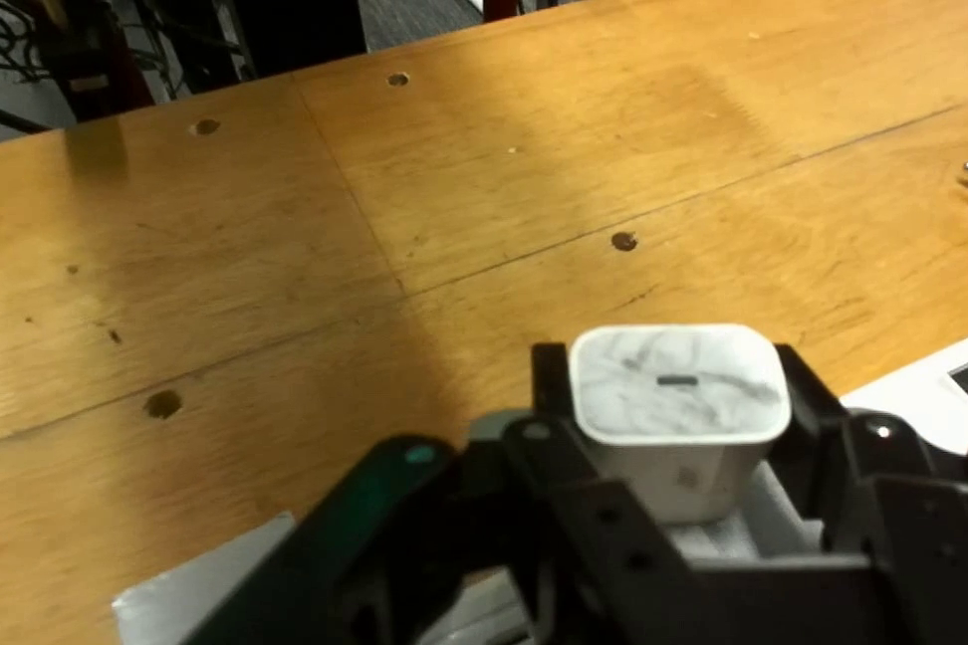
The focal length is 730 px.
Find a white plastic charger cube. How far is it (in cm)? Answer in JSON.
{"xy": [680, 389], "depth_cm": 14.7}
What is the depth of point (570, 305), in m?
0.248
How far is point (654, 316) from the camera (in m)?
0.245
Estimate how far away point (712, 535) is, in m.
0.163
